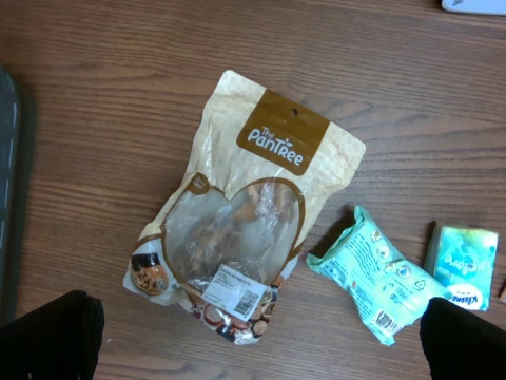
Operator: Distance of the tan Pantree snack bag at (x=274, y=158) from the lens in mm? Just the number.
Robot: 305
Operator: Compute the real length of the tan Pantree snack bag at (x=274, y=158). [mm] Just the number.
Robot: 215
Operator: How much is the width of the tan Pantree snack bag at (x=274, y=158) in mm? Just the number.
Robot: 129
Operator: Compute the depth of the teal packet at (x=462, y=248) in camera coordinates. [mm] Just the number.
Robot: 303
